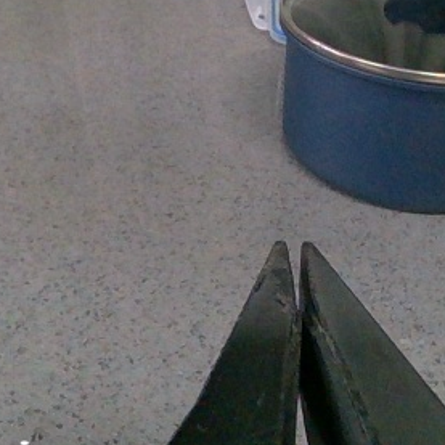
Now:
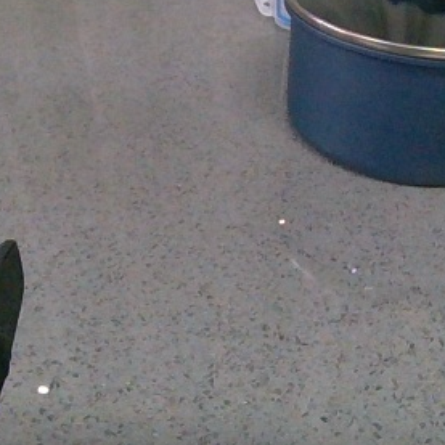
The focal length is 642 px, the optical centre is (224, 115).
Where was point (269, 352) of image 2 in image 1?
hidden
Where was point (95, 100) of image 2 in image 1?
[84, 119]
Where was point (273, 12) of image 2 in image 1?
[268, 25]
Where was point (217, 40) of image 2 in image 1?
[211, 55]
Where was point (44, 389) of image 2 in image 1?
[25, 442]
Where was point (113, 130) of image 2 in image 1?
[102, 153]
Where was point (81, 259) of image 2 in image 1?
[66, 295]
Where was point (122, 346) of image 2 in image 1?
[109, 392]
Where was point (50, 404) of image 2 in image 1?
out of view
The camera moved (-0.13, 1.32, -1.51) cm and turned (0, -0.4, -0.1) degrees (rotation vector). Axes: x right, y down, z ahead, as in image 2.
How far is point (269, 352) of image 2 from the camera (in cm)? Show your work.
In image 1: hidden, so can't triangulate
Depth by eye ≈ 27.2 cm
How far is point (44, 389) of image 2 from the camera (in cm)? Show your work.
In image 1: (25, 442)
Lens distortion: small
With the camera's turn undone = (25, 442) rotated by (0, 0.4, 0.1) degrees = (29, 441)
Shift in y = 441 - 389 = 52 px
Pixels from centre = 441 - 115 = 326 px
Depth = (focal length · move down - pixels from centre · move ahead) / shift = (642 · 1.32 - 326 · (-1.51)) / 52 = (847.44 - (-492.26)) / 52 = 1339.7 / 52 = 25.8 cm
